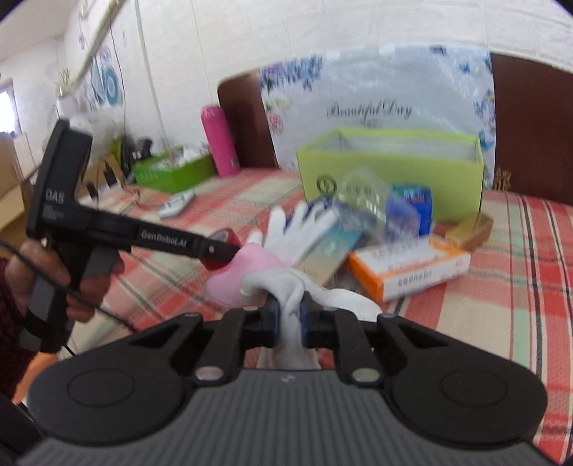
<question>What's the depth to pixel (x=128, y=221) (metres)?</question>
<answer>Depth: 0.153 metres.</answer>
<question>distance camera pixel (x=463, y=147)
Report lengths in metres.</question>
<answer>Somewhere near 0.365 metres.</answer>
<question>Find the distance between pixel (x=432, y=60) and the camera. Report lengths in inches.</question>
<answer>It's roughly 12.8 inches from the lens.</answer>
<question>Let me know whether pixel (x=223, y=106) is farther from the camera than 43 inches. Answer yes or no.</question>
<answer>no</answer>
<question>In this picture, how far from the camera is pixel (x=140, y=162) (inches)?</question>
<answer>I'd say 32.2 inches.</answer>
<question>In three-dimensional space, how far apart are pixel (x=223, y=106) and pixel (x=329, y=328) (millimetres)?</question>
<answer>It comes to 701 millimetres.</answer>
